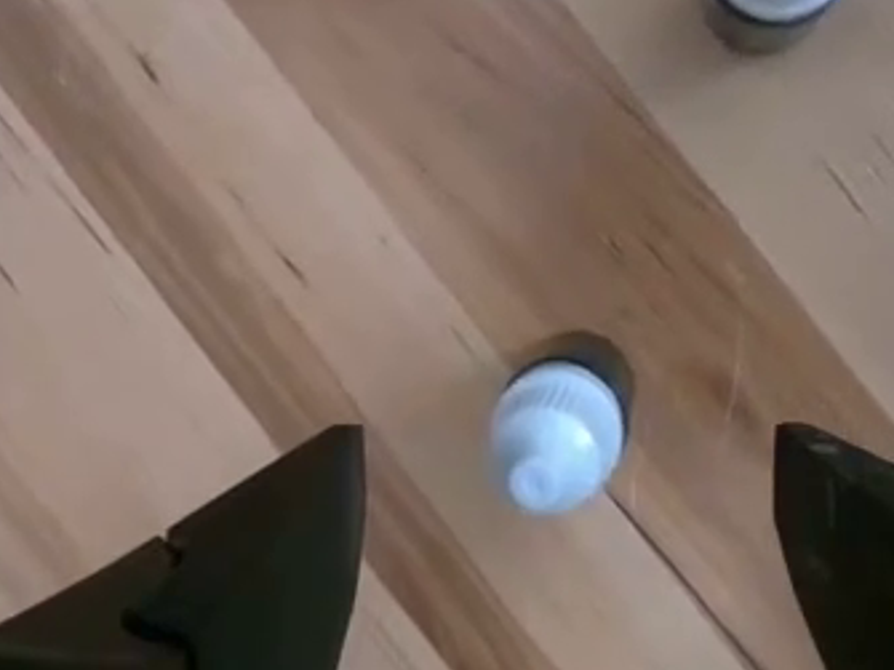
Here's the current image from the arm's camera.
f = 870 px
1. What's the offset between my fingertips and the small food coloring bottle located at (559, 428), per axis of my own frame?
Left 3 mm / up 4 mm / forward 0 mm.
